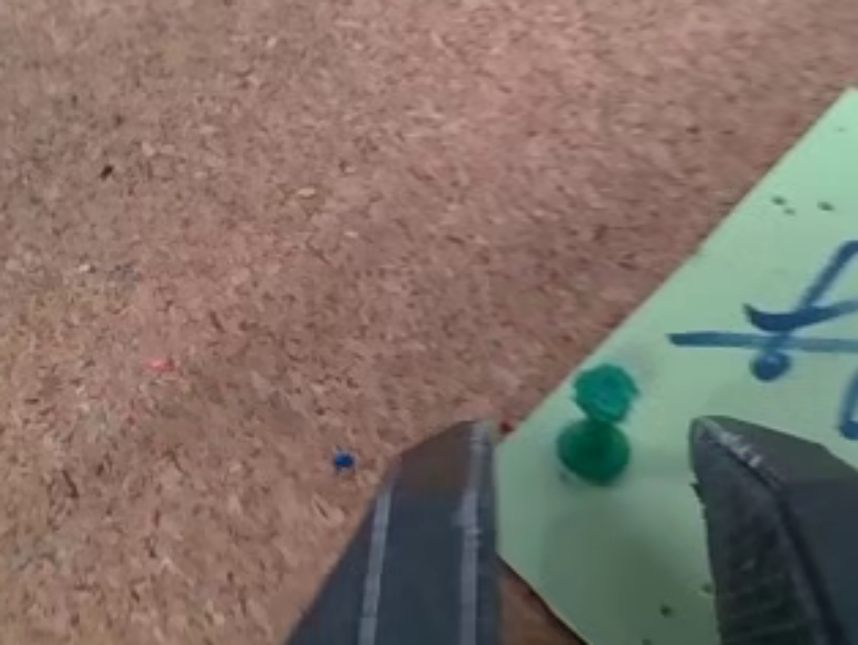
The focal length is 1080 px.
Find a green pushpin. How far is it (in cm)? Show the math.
Location: (588, 446)
Opposite edges: (590, 481), (604, 364)
Size in pixels = √((604 − 590)² + (481 − 364)²) = 118 px
True size ≈ 1.3 cm
Depth = focal length × true size ÷ size in pixels = 1080 × 1.3 ÷ 118 = 11.9 cm
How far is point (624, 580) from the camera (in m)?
0.107
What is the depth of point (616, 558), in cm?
10.9
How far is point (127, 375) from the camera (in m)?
0.128
